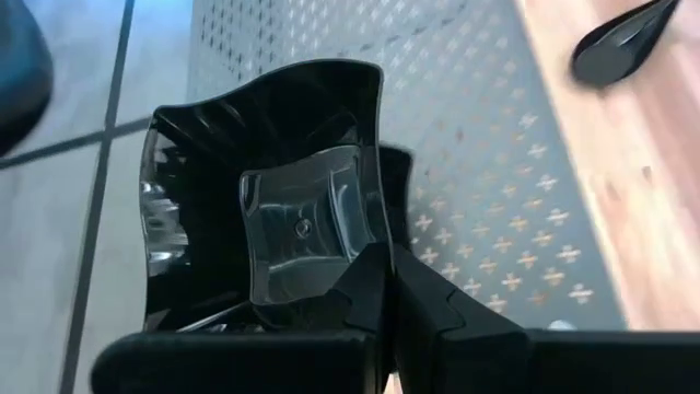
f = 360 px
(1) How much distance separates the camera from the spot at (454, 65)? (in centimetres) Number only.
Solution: 18.8
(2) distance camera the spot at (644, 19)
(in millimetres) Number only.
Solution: 280
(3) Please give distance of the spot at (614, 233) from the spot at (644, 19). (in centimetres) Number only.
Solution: 17.5
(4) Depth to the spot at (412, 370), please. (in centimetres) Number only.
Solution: 7.5
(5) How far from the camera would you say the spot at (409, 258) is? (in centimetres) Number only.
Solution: 9.3
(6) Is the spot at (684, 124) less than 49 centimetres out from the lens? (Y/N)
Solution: Y
